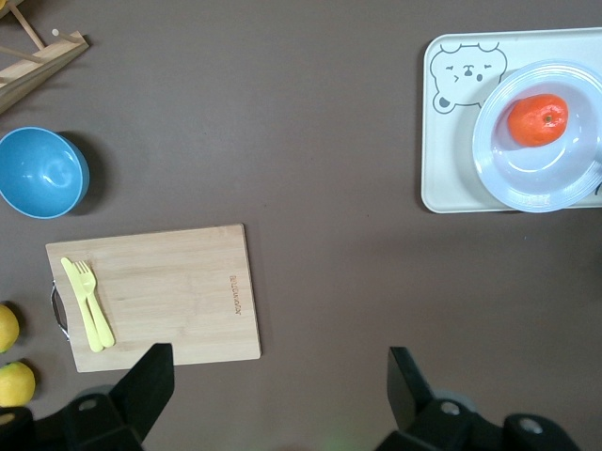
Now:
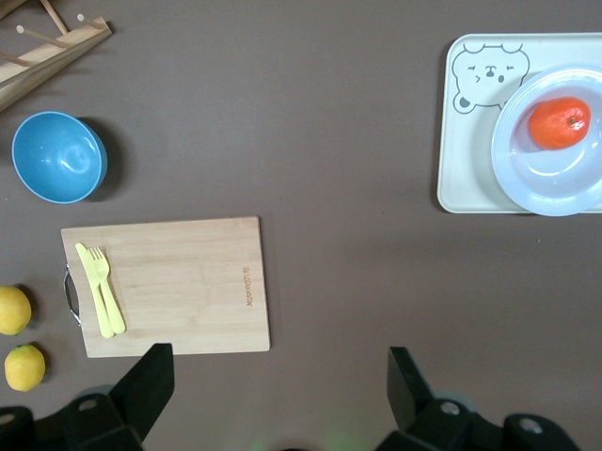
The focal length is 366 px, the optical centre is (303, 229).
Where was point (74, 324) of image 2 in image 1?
[63, 339]
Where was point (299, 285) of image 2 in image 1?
[287, 291]
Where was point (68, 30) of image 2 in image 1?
[44, 45]
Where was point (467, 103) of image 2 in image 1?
[447, 103]
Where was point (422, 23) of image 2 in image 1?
[398, 25]
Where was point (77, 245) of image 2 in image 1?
[63, 260]
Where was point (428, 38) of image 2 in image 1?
[405, 39]
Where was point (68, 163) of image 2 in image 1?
[50, 178]
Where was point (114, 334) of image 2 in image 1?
[103, 347]
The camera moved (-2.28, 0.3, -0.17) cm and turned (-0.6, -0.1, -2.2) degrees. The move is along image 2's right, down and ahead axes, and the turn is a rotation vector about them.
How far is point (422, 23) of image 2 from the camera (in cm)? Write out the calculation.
In image 1: (398, 25)
Lens distortion: small
Corrected for the turn = (398, 25) rotated by (0.6, 0.1, 2.2) degrees = (407, 24)
Parallax in x = 407 − 422 = -15 px
Pixels from centre = 407 − 303 = 104 px
Depth = (focal length × move right − pixels from centre × move ahead) ÷ parallax = (366 × (-2.28) − 104 × (-0.17)) ÷ (-15) = (-834.48 − (-17.68)) ÷ (-15) = -816.8 ÷ (-15) = 54.5 cm
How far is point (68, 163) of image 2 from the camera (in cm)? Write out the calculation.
In image 1: (50, 178)
Lens distortion: small
Corrected for the turn = (50, 178) rotated by (0.6, 0.1, 2.2) degrees = (53, 164)
Parallax in x = 53 − 68 = -15 px
Pixels from centre = 53 − 303 = -250 px
Depth = (focal length × move right − pixels from centre × move ahead) ÷ parallax = (366 × (-2.28) − (-250) × (-0.17)) ÷ (-15) = (-834.48 − 42.5) ÷ (-15) = -876.98 ÷ (-15) = 58.5 cm
